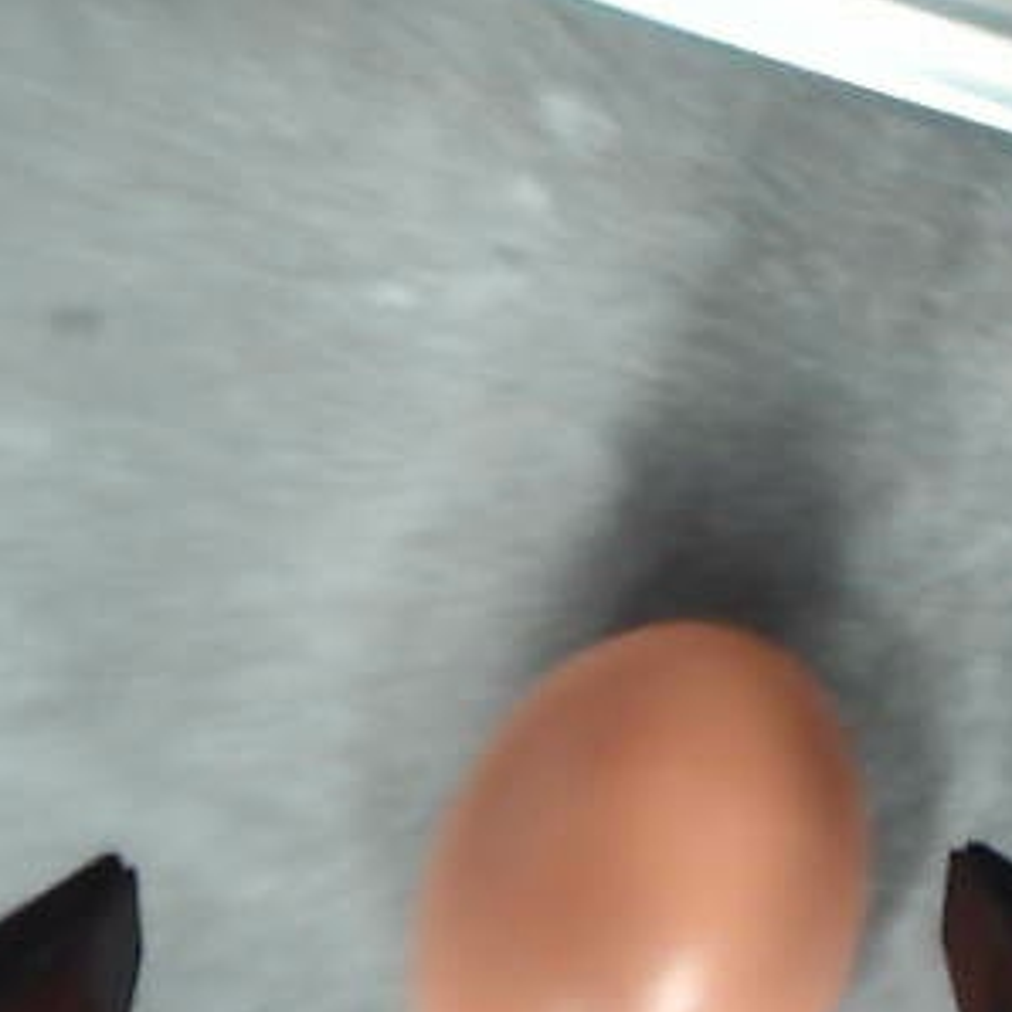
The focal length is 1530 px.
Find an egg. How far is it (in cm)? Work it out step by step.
Position in the image: (643, 884)
Edges: (426, 876), (851, 965)
Span in the image = √((851 - 426)² + (965 - 876)²) = 434 px
Real span ≈ 4.3 cm
Distance = focal length · real span / span in the image = 1530 · 4.3 / 434 = 15.2 cm
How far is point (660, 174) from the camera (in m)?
0.187
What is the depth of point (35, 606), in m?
0.196
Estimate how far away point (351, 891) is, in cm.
18.3
